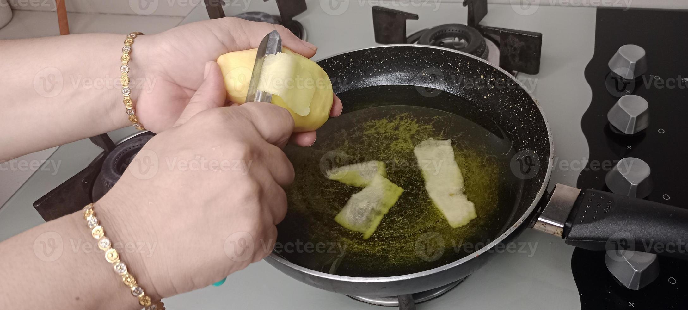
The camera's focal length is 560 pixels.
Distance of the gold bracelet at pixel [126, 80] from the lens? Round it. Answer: 17 in
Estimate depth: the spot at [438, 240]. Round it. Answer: 16 in
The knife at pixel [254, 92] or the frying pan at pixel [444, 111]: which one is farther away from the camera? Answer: the frying pan
